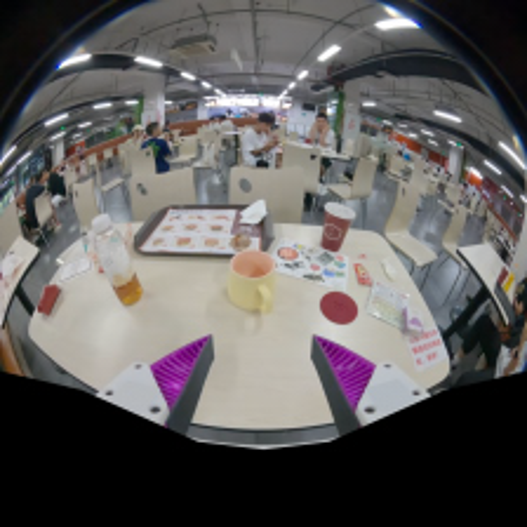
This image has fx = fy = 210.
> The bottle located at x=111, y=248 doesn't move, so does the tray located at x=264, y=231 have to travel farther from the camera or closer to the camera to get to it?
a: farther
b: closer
b: closer
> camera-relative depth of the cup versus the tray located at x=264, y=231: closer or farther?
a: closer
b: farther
a: closer
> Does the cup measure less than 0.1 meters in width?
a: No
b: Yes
b: Yes
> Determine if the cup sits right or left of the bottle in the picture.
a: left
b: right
b: right
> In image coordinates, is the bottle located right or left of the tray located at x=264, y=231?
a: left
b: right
a: left
